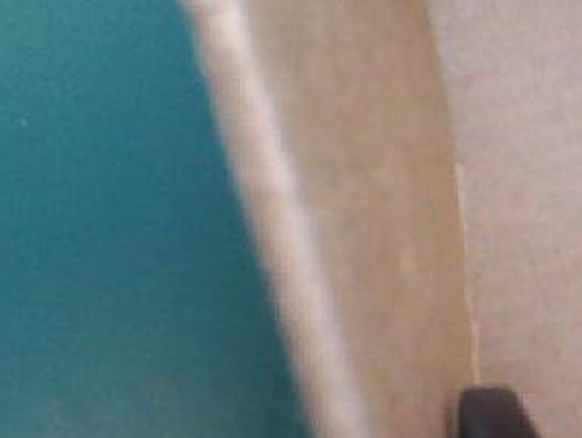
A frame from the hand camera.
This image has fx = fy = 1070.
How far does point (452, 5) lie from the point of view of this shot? Maybe 16.1 centimeters.
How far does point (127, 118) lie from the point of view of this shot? Maybe 18.0 centimeters.
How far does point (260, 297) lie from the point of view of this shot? Maybe 17.7 centimeters.
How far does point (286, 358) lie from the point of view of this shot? Maybe 17.6 centimeters.
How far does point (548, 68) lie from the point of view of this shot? Maybe 15.9 centimeters.
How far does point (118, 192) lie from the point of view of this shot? Maybe 18.1 centimeters.
